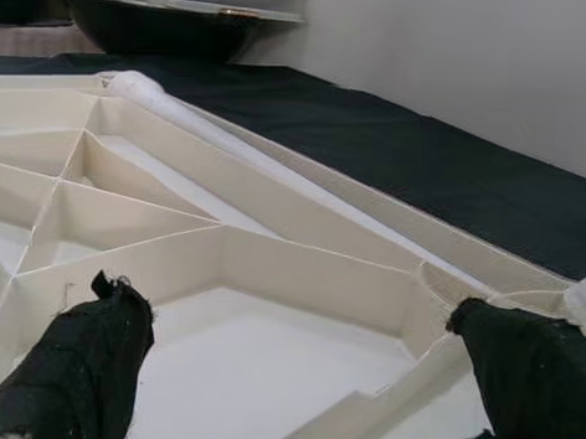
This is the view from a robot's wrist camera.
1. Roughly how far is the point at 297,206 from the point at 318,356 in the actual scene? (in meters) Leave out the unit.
0.113
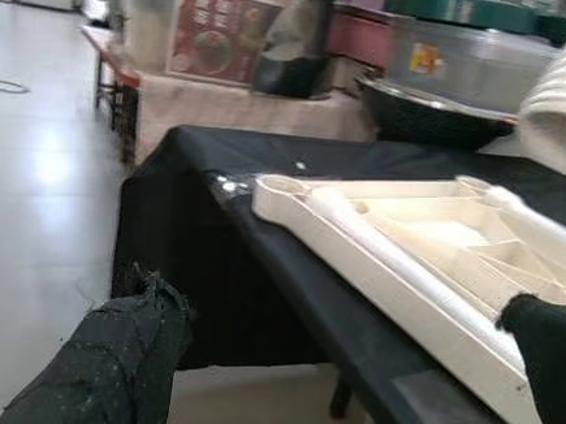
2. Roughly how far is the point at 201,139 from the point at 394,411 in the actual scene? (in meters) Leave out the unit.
0.508
